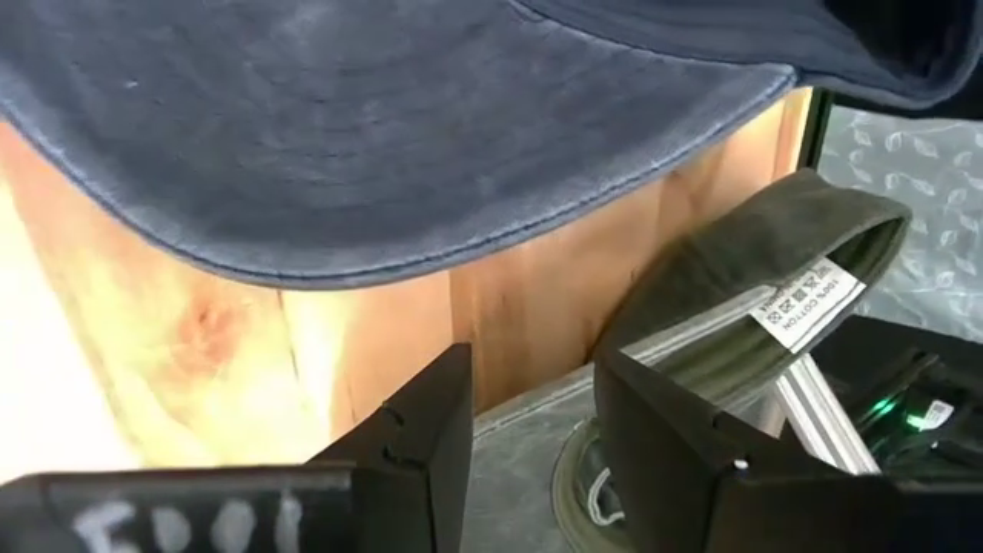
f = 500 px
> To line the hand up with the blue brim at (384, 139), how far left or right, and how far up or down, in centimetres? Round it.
3 centimeters left and 5 centimeters up
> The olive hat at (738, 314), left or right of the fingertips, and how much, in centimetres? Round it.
7 centimeters right
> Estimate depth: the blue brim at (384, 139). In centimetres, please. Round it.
roughly 9 centimeters
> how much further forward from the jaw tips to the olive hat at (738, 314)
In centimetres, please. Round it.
roughly 5 centimeters
